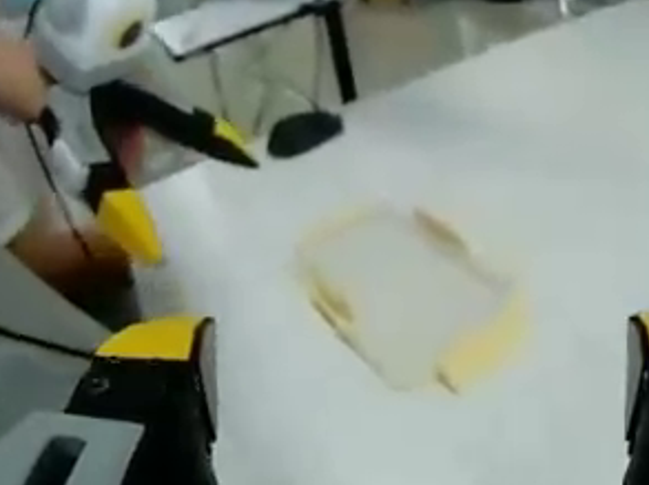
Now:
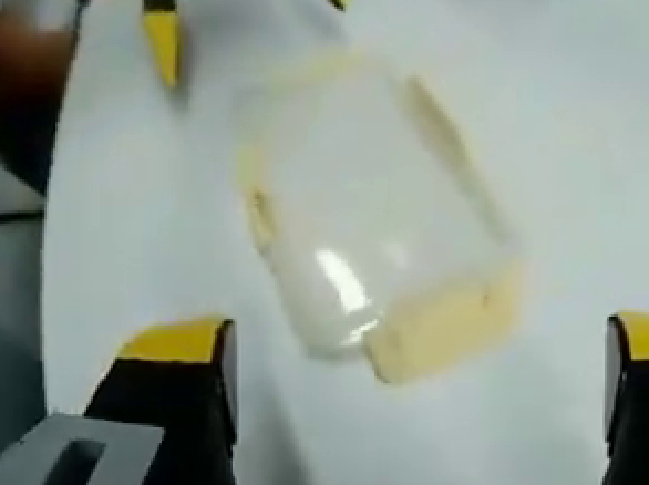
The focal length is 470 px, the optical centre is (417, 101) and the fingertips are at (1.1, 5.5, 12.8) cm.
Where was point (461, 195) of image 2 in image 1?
[470, 273]
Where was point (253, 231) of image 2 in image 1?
[333, 328]
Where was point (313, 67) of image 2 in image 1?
[335, 222]
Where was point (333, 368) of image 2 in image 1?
[411, 393]
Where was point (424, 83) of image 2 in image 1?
[424, 211]
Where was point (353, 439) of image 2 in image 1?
[437, 432]
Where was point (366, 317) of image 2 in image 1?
[425, 362]
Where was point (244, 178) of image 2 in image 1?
[313, 296]
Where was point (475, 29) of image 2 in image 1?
[449, 167]
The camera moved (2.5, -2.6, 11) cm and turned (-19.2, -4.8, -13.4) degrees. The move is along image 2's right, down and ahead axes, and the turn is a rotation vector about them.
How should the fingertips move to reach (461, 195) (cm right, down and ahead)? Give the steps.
Match in image 1: (470, 273)
Lens distortion: too large to triangulate
Estimated depth ≈ 23.1 cm
Right of the camera = (x - centre x) · depth / focal length = (461 - 417) · 23.1 / 470 = 2.2 cm
Down from the camera = (y - centre y) · depth / focal length = (195 - 101) · 23.1 / 470 = 4.6 cm
Offset = (right, down, depth) - fingertips = (2.2, 4.6, 23.1) - (1.1, 5.5, 12.8) = (1.1, -0.9, 10.3) cm
Would closing now pinch that exact spot? no
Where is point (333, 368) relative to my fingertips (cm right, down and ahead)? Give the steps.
Match in image 1: (411, 393)
Lens distortion: too large to triangulate
Estimated depth ≈ 16.1 cm
Right of the camera ≈ -3.3 cm
Down from the camera ≈ 10.5 cm
Offset = (right, down, depth) - fingertips = (-3.3, 10.5, 16.1) - (1.1, 5.5, 12.8) = (-4.4, 5.0, 3.3) cm
Would closing now pinch that exact spot? no
